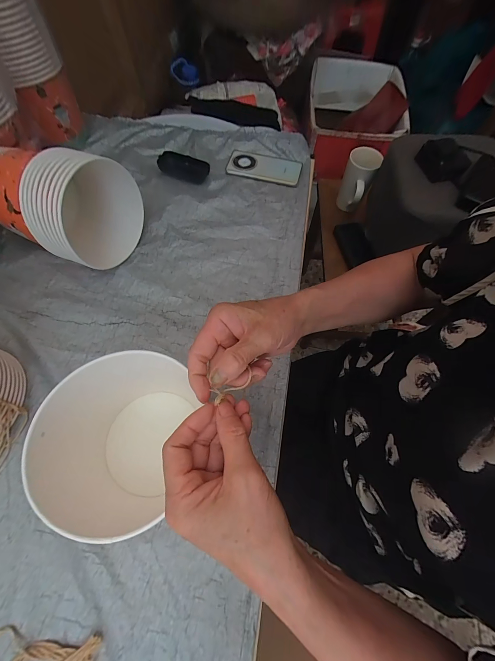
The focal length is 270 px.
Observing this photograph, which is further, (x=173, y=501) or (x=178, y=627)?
(x=178, y=627)

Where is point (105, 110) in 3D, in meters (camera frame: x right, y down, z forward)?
(-0.493, -0.763, 0.947)

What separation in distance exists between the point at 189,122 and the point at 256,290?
0.520 m

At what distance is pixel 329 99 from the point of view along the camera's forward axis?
4.541ft

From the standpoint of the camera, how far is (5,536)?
32.6 centimetres

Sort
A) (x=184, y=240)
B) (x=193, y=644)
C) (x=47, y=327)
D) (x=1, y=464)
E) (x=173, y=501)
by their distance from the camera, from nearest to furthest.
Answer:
1. (x=173, y=501)
2. (x=193, y=644)
3. (x=1, y=464)
4. (x=47, y=327)
5. (x=184, y=240)

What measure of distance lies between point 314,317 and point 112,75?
109.6 centimetres

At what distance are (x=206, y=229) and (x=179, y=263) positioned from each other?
0.093 metres

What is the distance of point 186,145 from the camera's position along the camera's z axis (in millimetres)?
617

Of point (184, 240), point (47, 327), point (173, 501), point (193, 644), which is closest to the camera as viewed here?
point (173, 501)

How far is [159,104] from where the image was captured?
39.26 inches

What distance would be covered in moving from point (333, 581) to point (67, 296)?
513mm

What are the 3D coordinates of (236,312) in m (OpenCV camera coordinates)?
(-0.010, -0.017, 0.261)

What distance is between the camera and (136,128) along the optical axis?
0.632 metres

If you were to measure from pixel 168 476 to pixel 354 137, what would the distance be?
1289mm

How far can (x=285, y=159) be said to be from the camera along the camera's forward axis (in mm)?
618

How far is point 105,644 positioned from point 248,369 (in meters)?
0.337

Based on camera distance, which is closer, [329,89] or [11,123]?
[11,123]

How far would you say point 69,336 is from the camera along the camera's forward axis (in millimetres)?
429

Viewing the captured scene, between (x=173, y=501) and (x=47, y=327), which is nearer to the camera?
(x=173, y=501)

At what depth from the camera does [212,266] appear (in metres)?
0.499

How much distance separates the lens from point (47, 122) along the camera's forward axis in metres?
0.536

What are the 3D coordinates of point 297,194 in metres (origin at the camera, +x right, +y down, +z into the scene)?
(0.107, -0.292, 0.584)
